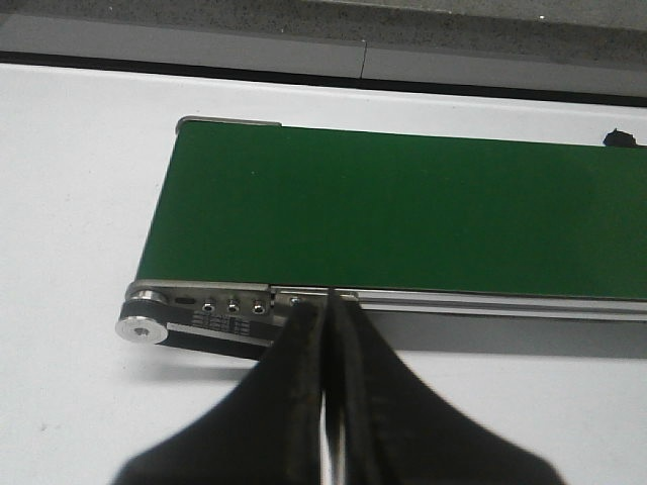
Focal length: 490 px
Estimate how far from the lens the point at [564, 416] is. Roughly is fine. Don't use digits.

thirty-two centimetres

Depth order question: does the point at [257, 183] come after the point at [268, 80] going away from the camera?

no

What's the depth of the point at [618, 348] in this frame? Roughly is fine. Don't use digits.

thirty-six centimetres

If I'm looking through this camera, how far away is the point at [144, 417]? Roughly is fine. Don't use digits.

thirty centimetres

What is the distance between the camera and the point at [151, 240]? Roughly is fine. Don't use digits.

thirty centimetres

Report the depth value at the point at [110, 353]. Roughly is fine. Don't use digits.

thirty-three centimetres

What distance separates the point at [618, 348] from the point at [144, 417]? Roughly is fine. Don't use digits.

thirty-three centimetres

